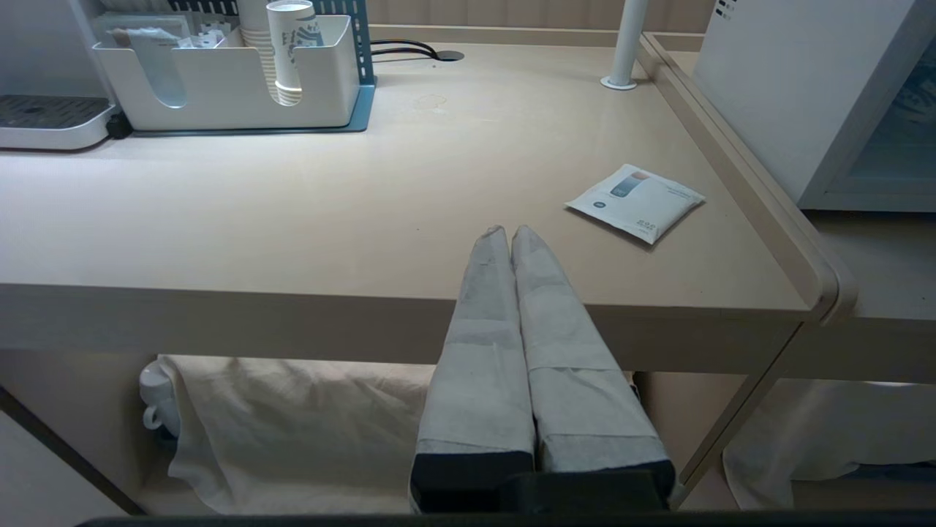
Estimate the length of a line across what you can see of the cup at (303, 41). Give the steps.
Actual span ≈ 5.7 cm
Opposite edges: (273, 46), (321, 39)
Span in pixels = √((321 - 273)² + (46 - 39)²) = 49 px
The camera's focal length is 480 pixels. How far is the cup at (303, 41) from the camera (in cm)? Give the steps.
Distance = focal length × actual span / span in pixels = 480 × 5.7 / 49 = 55.8 cm
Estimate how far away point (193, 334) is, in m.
0.457
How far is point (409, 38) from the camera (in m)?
0.919
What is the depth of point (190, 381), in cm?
72.9
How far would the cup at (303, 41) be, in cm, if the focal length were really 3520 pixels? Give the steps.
Distance = focal length × actual span / span in pixels = 3520 × 5.7 / 49 = 409.5 cm
